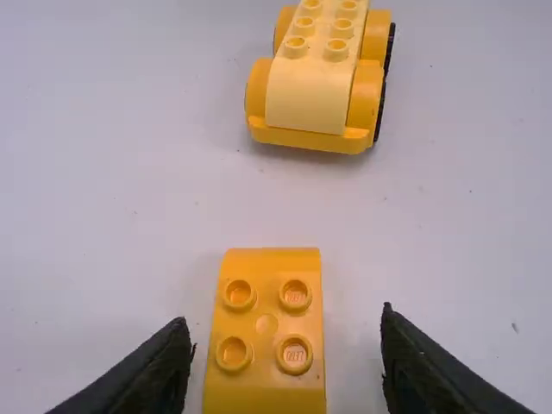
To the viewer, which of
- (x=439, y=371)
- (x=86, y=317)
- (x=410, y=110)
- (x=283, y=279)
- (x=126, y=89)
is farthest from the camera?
(x=126, y=89)

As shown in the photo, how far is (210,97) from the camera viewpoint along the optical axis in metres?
0.183

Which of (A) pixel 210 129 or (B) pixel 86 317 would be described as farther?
(A) pixel 210 129

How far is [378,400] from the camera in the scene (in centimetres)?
10.0

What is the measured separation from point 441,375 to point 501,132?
137 mm

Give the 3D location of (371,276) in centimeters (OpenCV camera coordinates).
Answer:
(3.2, 2.4, 12.1)

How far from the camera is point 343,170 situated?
0.149 metres

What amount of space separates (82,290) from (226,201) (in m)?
0.064

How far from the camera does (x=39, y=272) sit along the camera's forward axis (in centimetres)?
13.0

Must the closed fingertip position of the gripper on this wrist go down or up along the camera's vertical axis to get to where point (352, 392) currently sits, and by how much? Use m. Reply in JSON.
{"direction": "down", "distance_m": 0.021}

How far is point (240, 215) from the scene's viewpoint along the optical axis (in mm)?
139

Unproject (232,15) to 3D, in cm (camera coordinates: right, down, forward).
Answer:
(-3.5, -13.5, 23.1)

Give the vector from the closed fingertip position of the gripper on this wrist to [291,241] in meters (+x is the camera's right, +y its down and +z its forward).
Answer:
(0.003, -0.023, 0.036)

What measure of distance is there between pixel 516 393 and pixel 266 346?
0.076 m

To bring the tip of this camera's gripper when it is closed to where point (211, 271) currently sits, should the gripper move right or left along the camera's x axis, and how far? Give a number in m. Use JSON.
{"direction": "left", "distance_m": 0.027}

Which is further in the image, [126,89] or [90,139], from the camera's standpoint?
[126,89]

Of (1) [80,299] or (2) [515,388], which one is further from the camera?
(1) [80,299]

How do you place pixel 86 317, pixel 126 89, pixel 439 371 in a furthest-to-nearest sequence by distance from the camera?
pixel 126 89
pixel 86 317
pixel 439 371

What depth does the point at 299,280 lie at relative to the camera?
0.309 feet

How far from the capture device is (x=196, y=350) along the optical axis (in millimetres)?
111

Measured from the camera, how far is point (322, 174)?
148 mm

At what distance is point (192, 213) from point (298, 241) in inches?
1.83

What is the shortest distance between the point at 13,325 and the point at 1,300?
0.013 meters

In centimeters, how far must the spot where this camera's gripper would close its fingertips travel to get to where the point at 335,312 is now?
2.6

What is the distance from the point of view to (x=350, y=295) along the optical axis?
118mm

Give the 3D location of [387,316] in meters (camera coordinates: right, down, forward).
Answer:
(0.028, 0.028, 0.090)

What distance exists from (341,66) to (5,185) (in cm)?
16.2
